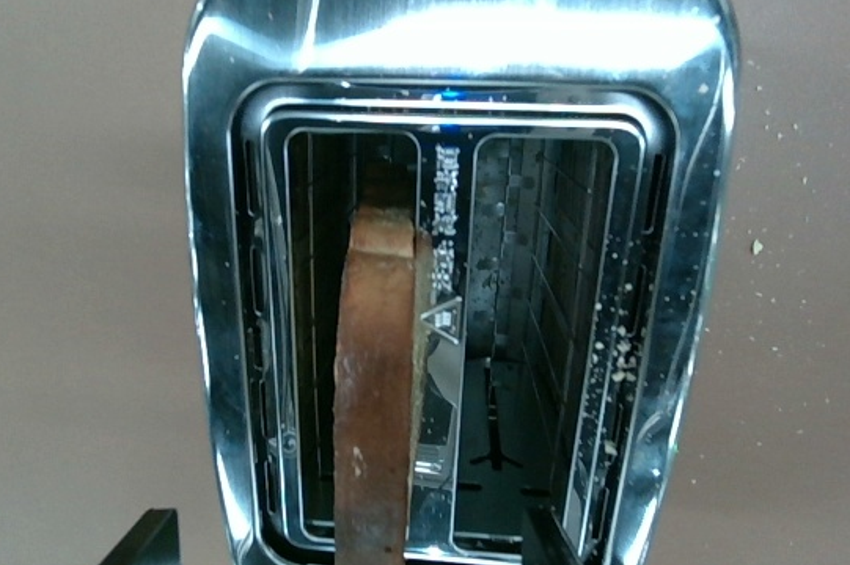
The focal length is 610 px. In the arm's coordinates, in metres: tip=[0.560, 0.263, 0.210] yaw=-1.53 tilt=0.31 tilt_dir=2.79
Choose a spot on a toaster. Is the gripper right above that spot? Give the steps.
Toaster: at (530, 63)
Going straight down, the gripper lands at: (352, 524)
Gap right in the picture ≈ 0.043 m
Gap up in the picture ≈ 0.115 m
Picture right, in the arm's axes = (cos(yaw), sin(yaw)) = (cos(-1.53), sin(-1.53)) = (0.041, -0.999)
Picture up, in the arm's axes = (-sin(yaw), cos(yaw)) = (0.999, 0.041)
Move = gap right × picture right + gap up × picture up = 0.043 × (0.041, -0.999) + 0.115 × (0.999, 0.041) = (0.117, -0.038) m
Target = tip + move = (0.560, 0.263) + (0.117, -0.038) = (0.677, 0.225) m
Distance to move = √(0.117² + (-0.038)²) = 0.123 m
Lined up (within 0.02 m)? 0.123 ≥ 0.02, so no
